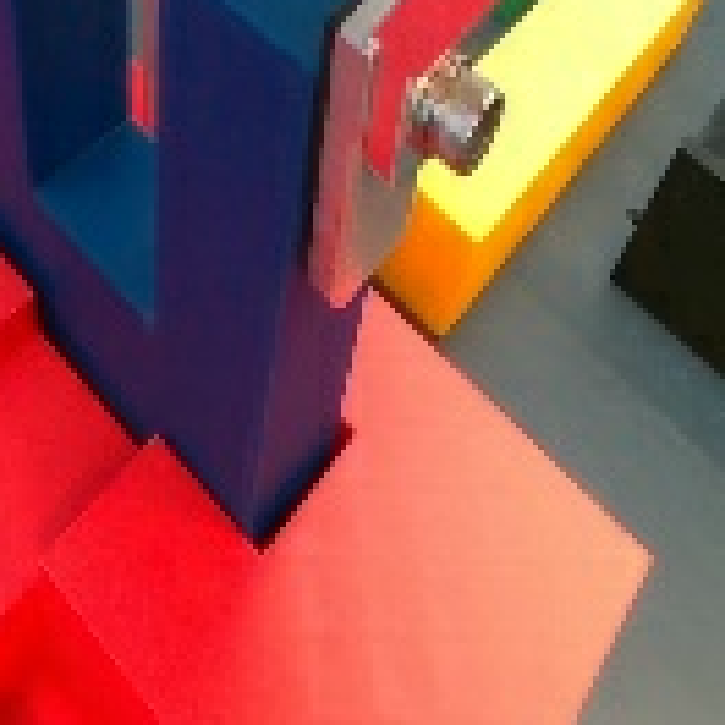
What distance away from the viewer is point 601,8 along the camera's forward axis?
1.124 feet

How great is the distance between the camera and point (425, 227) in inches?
10.91

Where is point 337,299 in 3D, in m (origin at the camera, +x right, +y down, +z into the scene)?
(-0.004, -0.007, 0.137)

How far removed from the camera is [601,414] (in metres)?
0.30

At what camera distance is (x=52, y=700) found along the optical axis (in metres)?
0.20

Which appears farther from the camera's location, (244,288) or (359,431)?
(359,431)

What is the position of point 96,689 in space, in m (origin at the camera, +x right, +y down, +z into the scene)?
(-0.057, 0.053, 0.179)

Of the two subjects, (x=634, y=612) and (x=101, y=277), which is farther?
(x=634, y=612)

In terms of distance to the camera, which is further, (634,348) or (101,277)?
(634,348)

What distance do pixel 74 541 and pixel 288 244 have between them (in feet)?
0.24

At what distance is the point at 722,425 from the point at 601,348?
42mm

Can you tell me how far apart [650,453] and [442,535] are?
125 millimetres

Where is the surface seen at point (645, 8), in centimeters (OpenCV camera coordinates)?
(10.7, -10.2, 35.0)

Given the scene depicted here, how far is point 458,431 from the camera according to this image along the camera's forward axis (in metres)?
0.21

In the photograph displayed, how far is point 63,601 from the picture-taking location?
167mm

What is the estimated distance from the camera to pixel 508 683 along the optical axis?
182mm

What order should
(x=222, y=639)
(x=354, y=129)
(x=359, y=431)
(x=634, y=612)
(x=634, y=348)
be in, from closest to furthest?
(x=354, y=129) → (x=222, y=639) → (x=359, y=431) → (x=634, y=612) → (x=634, y=348)

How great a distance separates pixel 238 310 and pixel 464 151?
0.05 meters

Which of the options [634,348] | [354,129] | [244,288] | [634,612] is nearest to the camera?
[354,129]

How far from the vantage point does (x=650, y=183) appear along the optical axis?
36.1 centimetres

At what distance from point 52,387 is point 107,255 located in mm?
33

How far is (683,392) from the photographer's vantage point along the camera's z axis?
1.018 ft

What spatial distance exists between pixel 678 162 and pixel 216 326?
0.630 ft
